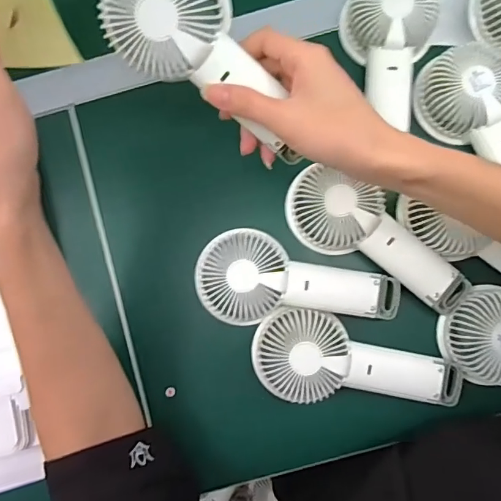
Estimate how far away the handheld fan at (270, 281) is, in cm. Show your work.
Edges: (194, 282), (399, 282)
Physical span ≈ 19.0 cm
Span in the image = 399 - 194 = 205 px
Focal length ≈ 460 px
Depth = focal length * physical span / span in the image = 460 * 19.0 / 205 = 42.6 cm
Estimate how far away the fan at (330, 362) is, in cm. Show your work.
Edges: (253, 368), (459, 372)
Physical span ≈ 18.6 cm
Span in the image = sqrt((459 - 253)^2 + (372 - 368)^2) = 206 px
Depth = focal length * physical span / span in the image = 460 * 18.6 / 206 = 41.5 cm
